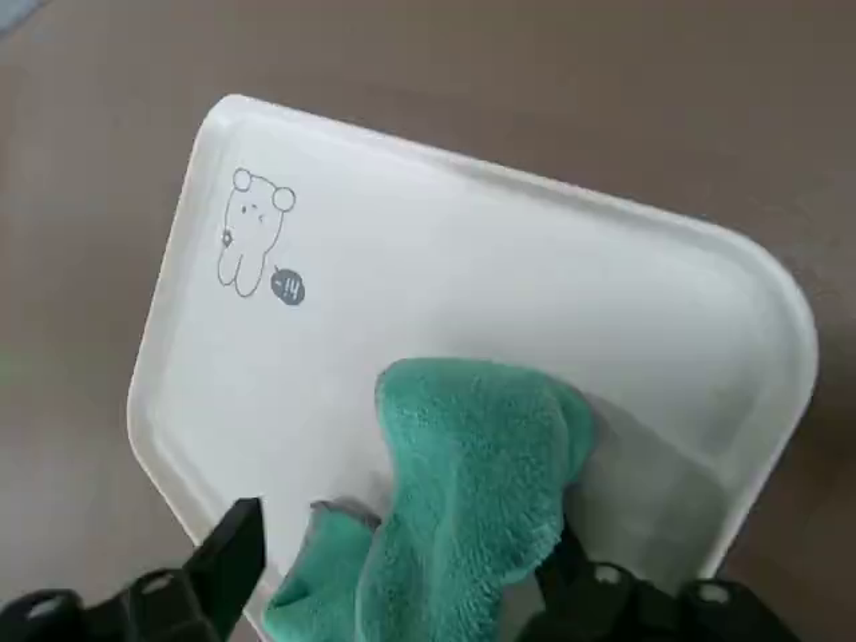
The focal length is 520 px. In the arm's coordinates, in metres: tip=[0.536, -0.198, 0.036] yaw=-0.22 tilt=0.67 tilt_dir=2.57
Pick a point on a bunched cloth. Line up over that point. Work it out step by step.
Bunched cloth: at (470, 495)
Going straight down, the gripper lands at: (414, 500)
Error right in the picture: about 0.029 m
Error up in the picture: about 0.008 m
Picture right, in the arm's axes = (cos(yaw), sin(yaw)) = (cos(-0.22), sin(-0.22)) = (0.976, -0.218)
Picture up, in the arm's axes = (-sin(yaw), cos(yaw)) = (0.218, 0.976)
Move = error right * picture right + error up * picture up = 0.029 * (0.976, -0.218) + 0.008 * (0.218, 0.976) = (0.030, 0.001) m
New position = tip + move = (0.536, -0.198) + (0.030, 0.001) = (0.566, -0.197) m
Distance to move = sqrt(0.030^2 + 0.001^2) = 0.030 m
Lined up before the move (within 0.02 m)? 0.030 >= 0.02, so no
